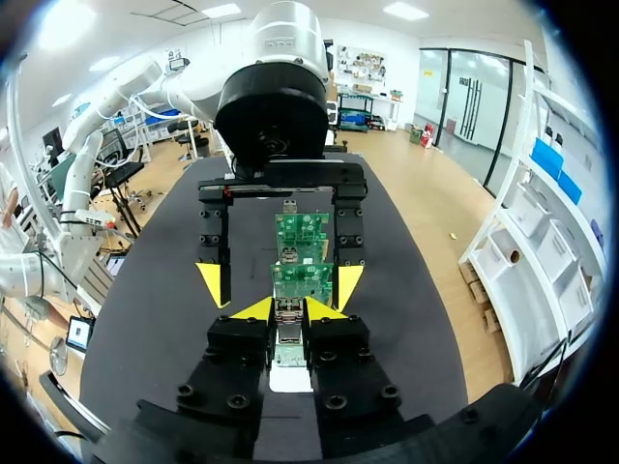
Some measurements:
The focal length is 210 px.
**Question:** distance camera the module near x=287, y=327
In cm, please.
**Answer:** 12.4 cm

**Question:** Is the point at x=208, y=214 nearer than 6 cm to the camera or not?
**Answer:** No

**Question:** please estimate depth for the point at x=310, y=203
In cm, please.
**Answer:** 51.2 cm

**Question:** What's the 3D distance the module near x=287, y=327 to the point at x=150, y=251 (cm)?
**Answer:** 42.6 cm

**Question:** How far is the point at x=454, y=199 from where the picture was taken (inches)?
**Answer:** 72.2 in

